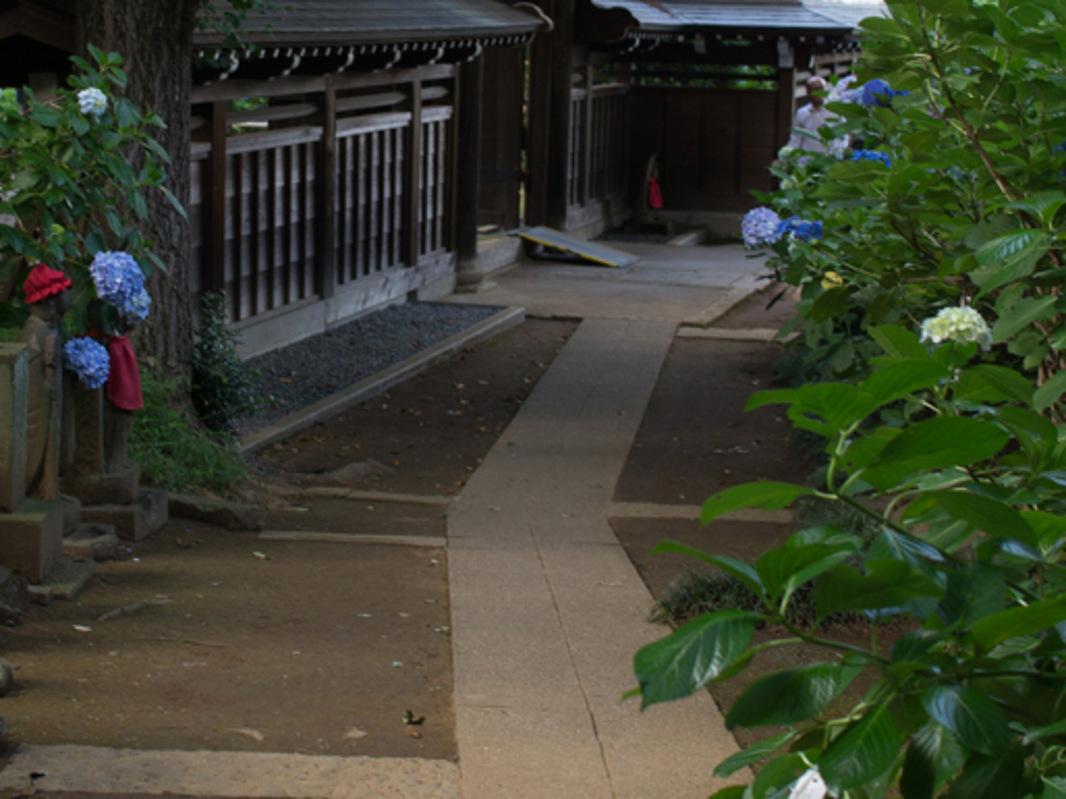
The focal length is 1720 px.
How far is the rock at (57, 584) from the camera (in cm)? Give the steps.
Endpoints: (35, 601), (94, 561)
Actual size ≈ 25.7 cm
Size in pixels = √((94 − 35)² + (601 − 561)²) = 71 px
Distance from the camera = focal length × actual size ÷ size in pixels = 1720 × 25.7 ÷ 71 = 622.6 cm
